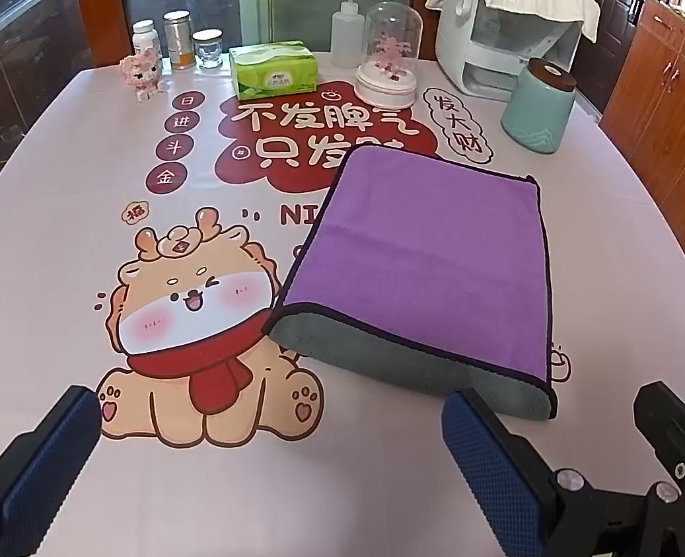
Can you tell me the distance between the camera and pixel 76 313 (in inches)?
13.94

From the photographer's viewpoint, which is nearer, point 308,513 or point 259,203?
point 308,513

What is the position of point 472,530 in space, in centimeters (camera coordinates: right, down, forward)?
(12.2, 21.1, 28.8)

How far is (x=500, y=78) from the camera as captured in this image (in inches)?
26.60

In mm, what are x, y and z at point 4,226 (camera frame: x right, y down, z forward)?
(-449, -72, 405)

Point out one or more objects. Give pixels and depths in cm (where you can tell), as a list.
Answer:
- green tissue box [273, 69]: 57.5 cm
- purple towel [429, 258]: 44.4 cm
- squeeze bottle [346, 39]: 66.1 cm
- white appliance [501, 26]: 59.3 cm
- teal canister [538, 106]: 55.5 cm
- glass dome [392, 56]

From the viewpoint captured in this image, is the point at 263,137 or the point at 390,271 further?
the point at 263,137

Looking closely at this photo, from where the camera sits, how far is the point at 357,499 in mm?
296

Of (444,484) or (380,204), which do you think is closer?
(444,484)

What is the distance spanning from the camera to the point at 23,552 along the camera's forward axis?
0.049 meters

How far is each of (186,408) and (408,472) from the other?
19.9 centimetres

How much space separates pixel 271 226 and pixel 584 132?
0.688 meters

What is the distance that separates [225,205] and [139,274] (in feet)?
0.435

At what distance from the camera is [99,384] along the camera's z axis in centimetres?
31.7

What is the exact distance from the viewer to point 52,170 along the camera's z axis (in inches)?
18.63

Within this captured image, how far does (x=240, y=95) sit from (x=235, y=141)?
113 mm

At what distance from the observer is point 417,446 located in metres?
0.328

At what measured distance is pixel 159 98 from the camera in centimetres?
59.8
